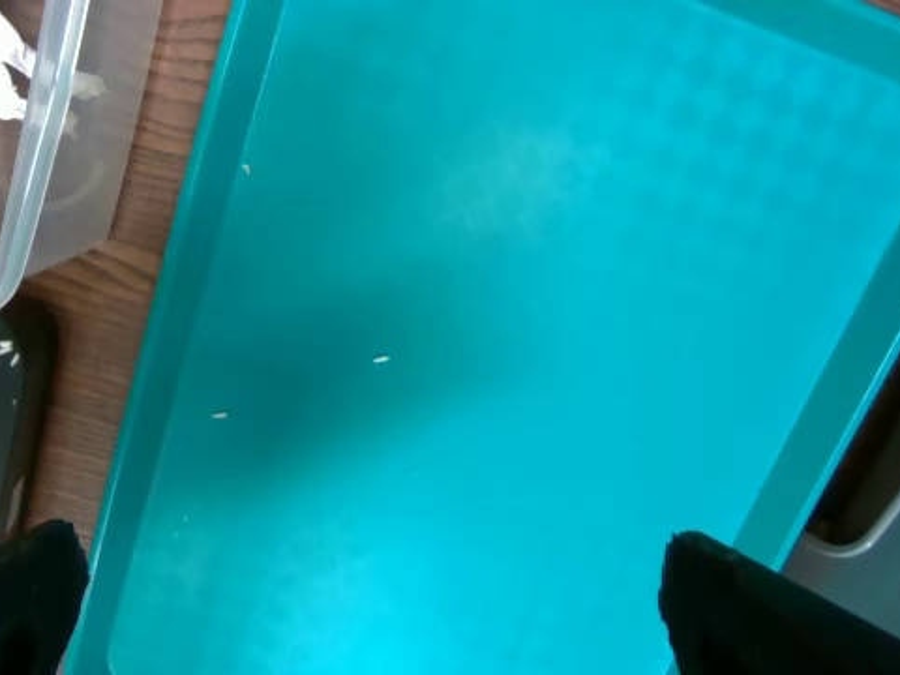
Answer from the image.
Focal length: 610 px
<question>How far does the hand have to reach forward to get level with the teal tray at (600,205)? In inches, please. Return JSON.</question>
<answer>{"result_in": 7.1}</answer>
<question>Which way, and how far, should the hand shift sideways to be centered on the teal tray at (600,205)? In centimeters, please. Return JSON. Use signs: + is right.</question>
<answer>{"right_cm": 9.4}</answer>
